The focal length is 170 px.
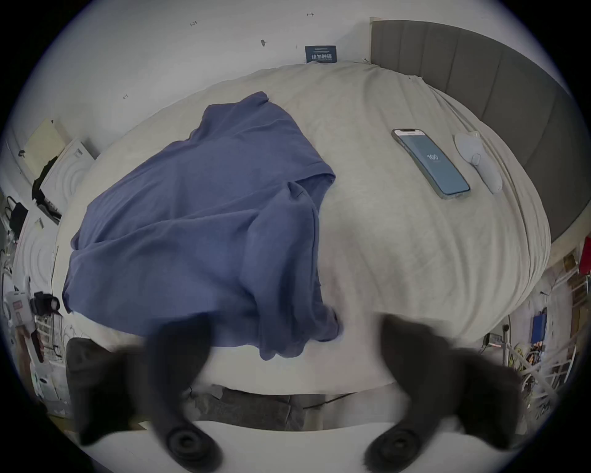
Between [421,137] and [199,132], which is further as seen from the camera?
[199,132]

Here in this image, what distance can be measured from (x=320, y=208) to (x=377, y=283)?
0.093 metres

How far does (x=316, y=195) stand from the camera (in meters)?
0.184

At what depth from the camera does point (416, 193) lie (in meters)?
0.173

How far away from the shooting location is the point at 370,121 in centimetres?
24.0

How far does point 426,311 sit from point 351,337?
76 millimetres

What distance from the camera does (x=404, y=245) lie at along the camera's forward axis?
15.1 centimetres

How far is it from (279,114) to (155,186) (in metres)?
0.262

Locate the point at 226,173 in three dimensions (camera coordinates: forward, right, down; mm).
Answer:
(222, -97, -88)

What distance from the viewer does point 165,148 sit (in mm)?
296

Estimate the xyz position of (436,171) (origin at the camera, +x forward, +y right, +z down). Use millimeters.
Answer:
(179, 194, -90)

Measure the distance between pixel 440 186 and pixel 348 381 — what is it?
0.242 meters

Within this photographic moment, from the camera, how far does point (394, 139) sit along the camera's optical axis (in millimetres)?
216

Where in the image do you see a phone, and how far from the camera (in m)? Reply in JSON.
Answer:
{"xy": [429, 163], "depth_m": 0.186}

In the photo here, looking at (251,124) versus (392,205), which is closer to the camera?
(392,205)

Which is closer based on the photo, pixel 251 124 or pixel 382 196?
pixel 382 196

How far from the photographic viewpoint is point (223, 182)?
0.216m

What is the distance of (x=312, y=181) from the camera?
190mm
